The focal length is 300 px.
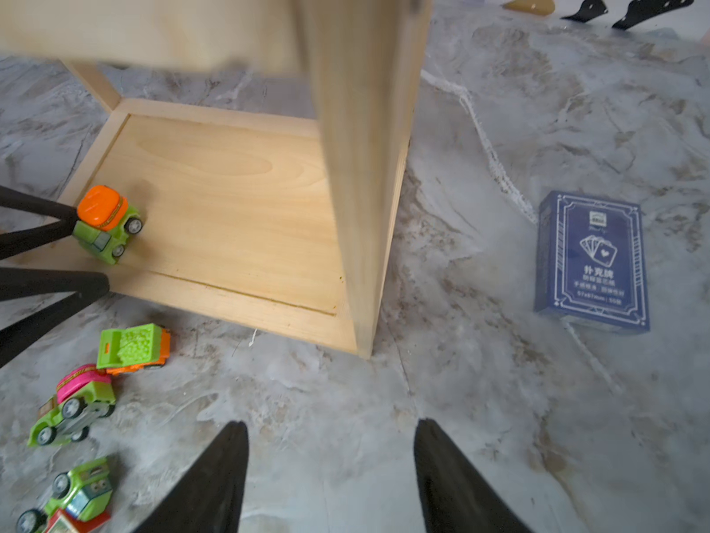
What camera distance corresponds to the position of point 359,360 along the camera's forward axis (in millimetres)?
221

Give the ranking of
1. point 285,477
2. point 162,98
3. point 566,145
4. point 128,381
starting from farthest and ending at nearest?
point 162,98
point 566,145
point 128,381
point 285,477

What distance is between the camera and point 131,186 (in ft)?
0.838

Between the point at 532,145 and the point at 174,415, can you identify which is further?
the point at 532,145

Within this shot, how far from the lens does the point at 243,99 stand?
0.314 meters

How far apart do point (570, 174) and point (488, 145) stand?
2.73 inches

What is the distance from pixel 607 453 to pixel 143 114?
45.3cm

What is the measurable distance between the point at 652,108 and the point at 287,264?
345mm

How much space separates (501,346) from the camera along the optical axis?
0.221m

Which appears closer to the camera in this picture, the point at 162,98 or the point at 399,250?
the point at 399,250

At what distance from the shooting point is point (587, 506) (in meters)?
0.190

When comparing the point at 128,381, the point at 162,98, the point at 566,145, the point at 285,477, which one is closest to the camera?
the point at 285,477

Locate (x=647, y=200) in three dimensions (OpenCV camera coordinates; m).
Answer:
(0.230, -0.048, 0.254)

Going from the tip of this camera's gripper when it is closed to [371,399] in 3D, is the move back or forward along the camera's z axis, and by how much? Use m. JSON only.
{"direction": "forward", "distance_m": 0.116}

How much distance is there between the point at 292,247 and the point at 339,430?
127 millimetres

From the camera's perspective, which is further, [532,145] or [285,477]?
[532,145]

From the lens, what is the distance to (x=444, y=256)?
24.5 centimetres

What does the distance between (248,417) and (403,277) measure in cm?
15.1

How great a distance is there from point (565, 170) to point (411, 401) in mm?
221

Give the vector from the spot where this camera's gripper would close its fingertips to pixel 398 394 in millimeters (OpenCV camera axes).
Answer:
(37, 33, 117)

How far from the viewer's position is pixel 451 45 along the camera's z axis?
32.4 centimetres

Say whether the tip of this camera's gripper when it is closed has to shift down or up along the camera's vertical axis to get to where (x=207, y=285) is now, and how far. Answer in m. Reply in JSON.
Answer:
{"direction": "up", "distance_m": 0.037}

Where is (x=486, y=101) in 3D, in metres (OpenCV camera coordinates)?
(0.124, -0.148, 0.296)

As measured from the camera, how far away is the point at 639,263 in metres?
0.218

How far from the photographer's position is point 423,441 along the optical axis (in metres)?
0.091

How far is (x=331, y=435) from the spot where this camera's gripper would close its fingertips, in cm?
12.4

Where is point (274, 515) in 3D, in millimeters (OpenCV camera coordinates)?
(-53, 150, 191)
